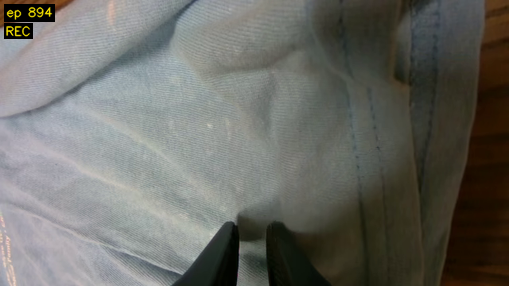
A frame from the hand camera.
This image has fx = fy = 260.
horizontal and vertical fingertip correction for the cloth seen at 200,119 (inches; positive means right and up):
[-0.8, 1.5]
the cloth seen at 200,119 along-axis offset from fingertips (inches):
0.8
